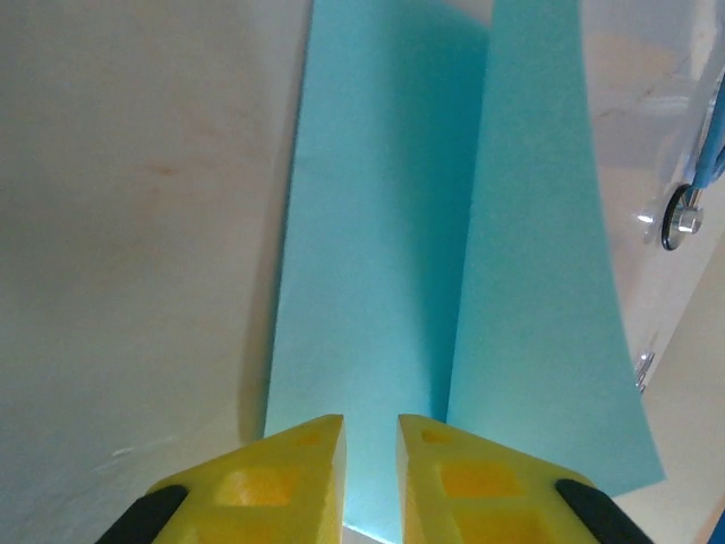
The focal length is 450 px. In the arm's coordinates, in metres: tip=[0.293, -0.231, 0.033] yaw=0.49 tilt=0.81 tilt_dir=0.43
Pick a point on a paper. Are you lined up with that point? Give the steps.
Paper: pixel (385, 228)
Going straight down, the gripper lands at: (326, 404)
Offset right in the picture ≈ 0.020 m
Offset up in the picture ≈ 0.037 m
Picture right, in the arm's axes = (cos(yaw), sin(yaw)) = (cos(0.49), sin(0.49)) = (0.882, 0.471)
Picture up, in the arm's axes = (-sin(yaw), cos(yaw)) = (-0.471, 0.882)
Move = offset right * picture right + offset up * picture up = 0.020 * (0.882, 0.471) + 0.037 * (-0.471, 0.882) = (0.000, 0.042) m
Target = tip + move = (0.293, -0.231) + (0.000, 0.042) = (0.293, -0.189) m
Length of the move = sqrt(0.000^2 + 0.042^2) = 0.042 m
Lined up (within 0.02 m)? 0.042 >= 0.02, so no
